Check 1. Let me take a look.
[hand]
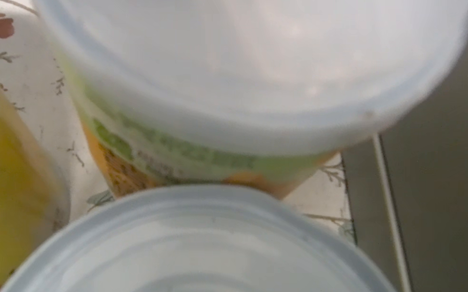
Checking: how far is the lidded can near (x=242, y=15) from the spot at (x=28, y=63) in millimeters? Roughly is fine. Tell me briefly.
It comes to 120 millimetres.

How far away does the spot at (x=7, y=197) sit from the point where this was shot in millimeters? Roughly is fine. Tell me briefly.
62 millimetres or so.

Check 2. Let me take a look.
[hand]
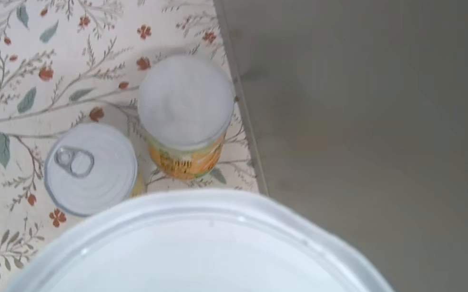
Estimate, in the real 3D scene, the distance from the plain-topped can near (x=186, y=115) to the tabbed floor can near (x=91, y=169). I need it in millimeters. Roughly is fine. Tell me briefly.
I'd say 86 millimetres.

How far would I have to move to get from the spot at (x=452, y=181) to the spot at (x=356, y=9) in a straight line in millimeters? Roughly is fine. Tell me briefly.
That's roughly 82 millimetres.

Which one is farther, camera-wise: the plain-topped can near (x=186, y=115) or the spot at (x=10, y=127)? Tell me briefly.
The spot at (x=10, y=127) is farther.

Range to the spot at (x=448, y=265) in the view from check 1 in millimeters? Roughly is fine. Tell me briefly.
Roughly 100 millimetres from the viewpoint.

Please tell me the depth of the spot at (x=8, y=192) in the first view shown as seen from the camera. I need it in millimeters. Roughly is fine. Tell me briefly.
I'd estimate 61 millimetres.

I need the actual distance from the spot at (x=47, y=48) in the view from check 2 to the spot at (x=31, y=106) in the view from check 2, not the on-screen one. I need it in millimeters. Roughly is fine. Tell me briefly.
Looks like 69 millimetres.

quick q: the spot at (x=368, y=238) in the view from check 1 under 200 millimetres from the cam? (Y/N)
Y

